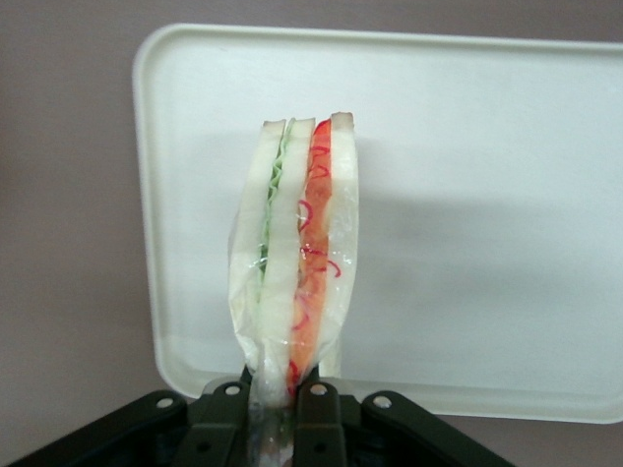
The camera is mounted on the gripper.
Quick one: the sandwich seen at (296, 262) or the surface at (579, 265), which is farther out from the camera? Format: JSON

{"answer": "surface at (579, 265)"}

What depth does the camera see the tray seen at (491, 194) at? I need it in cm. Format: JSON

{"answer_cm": 25.7}

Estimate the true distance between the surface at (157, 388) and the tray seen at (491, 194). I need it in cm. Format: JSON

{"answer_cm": 30.0}

